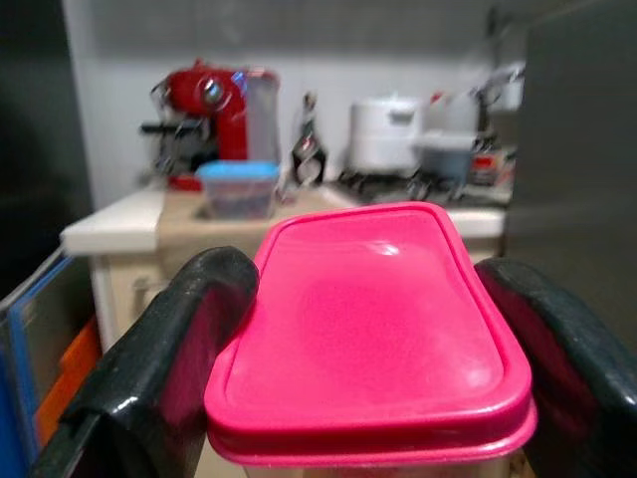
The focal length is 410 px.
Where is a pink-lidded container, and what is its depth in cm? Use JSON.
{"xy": [374, 362], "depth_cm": 7.6}
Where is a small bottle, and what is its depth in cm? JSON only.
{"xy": [309, 153], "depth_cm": 99.8}
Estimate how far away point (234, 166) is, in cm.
67.7
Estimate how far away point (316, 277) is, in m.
0.107
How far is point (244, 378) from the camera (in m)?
0.075
